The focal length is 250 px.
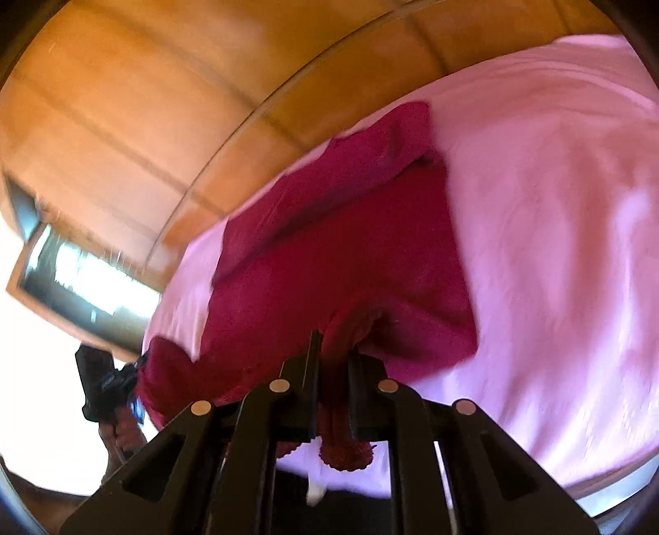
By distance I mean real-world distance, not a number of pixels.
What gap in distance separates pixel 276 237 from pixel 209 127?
0.435 m

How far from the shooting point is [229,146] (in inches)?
21.77

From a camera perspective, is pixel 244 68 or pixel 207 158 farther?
pixel 207 158

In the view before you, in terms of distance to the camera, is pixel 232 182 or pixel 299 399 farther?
pixel 232 182

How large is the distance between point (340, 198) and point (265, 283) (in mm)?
123

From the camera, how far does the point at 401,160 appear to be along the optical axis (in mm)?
231

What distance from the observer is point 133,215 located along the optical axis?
2.414ft

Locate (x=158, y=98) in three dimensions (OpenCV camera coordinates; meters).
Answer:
(-0.408, -0.418, 0.397)

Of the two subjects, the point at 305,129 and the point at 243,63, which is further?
the point at 305,129

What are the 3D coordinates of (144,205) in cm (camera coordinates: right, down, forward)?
(-64.8, -23.6, 70.2)

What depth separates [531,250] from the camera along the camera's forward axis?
11.9 cm

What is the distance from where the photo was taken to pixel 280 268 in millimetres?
269

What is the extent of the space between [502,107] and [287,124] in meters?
0.457

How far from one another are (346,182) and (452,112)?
17.2cm

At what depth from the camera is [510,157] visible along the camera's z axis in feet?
0.505

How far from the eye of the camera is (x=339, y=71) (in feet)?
1.270

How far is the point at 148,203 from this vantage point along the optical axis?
69.2cm
